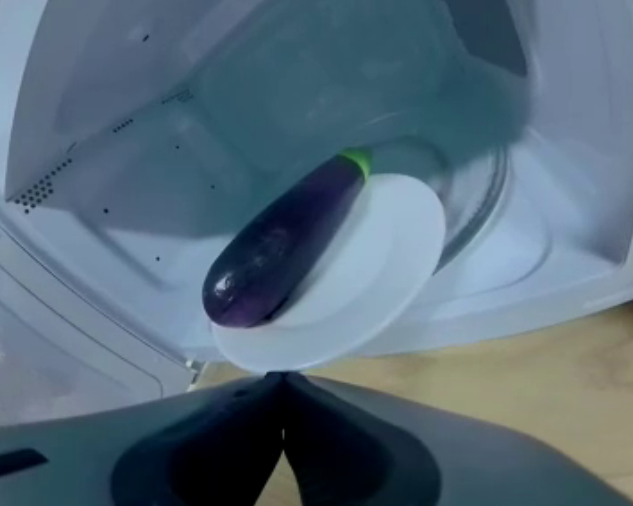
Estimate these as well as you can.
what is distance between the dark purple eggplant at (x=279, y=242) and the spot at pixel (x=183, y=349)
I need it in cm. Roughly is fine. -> They're about 15 cm apart.
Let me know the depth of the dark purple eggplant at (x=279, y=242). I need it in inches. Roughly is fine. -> Close to 5 in.
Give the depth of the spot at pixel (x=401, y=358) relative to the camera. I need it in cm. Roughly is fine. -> Its depth is about 16 cm.
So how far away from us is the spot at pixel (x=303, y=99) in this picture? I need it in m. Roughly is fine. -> The camera is 0.27 m from the spot at pixel (x=303, y=99).
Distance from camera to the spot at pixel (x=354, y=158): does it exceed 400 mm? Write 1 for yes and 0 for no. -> 0
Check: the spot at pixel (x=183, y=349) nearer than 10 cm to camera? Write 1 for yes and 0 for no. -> 0
